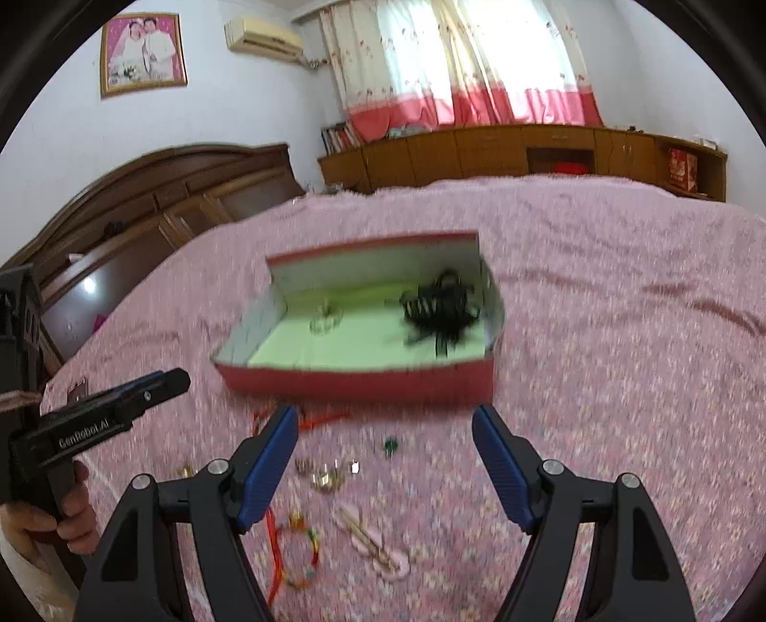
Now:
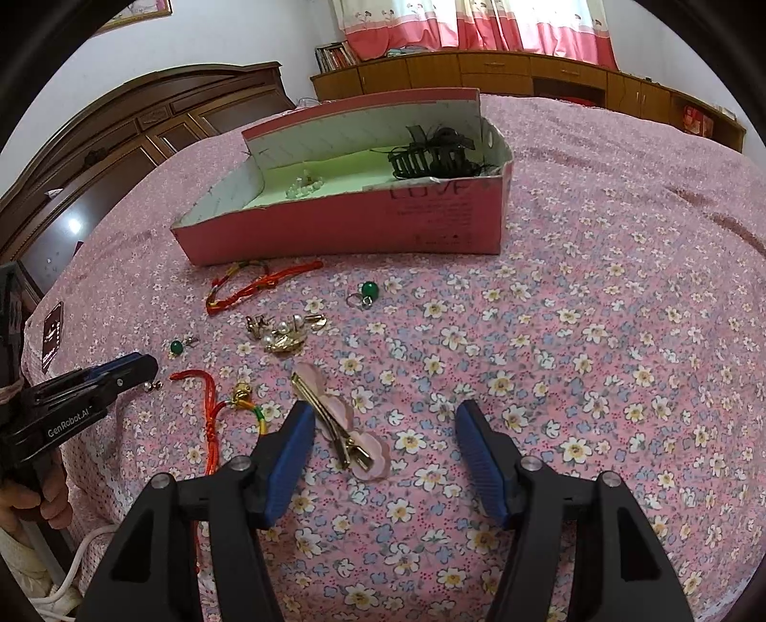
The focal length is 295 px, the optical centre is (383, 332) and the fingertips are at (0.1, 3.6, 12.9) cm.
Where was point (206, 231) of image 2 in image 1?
[247, 375]
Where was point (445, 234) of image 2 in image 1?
[448, 395]
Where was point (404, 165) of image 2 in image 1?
[413, 310]
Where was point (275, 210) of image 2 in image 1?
[310, 375]
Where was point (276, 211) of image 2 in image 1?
[312, 376]
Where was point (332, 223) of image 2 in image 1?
[358, 387]
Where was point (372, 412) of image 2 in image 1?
[393, 533]
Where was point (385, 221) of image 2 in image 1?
[401, 388]
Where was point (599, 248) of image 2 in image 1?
[574, 388]
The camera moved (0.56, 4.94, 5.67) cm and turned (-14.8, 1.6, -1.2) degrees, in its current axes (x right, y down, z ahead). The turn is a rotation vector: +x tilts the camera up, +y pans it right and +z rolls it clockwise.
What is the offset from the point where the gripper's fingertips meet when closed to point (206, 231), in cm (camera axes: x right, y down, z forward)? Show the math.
Match in image 1: (247, 375)
Lens distortion: too large to triangulate
Estimated depth ≈ 19.3 cm
Right of the camera ≈ -14.1 cm
Down from the camera ≈ -8.0 cm
Offset = (right, down, depth) − fingertips = (-14.1, -8.0, 19.3) − (0.1, 3.6, 12.9) = (-14.2, -11.6, 6.4) cm
Would closing now pinch that exact spot? no
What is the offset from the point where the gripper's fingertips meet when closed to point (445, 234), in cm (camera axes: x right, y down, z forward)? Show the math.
Match in image 1: (448, 395)
Lens distortion: too large to triangulate
Estimated depth ≈ 16.3 cm
Right of the camera ≈ 3.6 cm
Down from the camera ≈ -5.7 cm
Offset = (right, down, depth) − fingertips = (3.6, -5.7, 16.3) − (0.1, 3.6, 12.9) = (3.5, -9.3, 3.4) cm
Would closing now pinch that exact spot? no
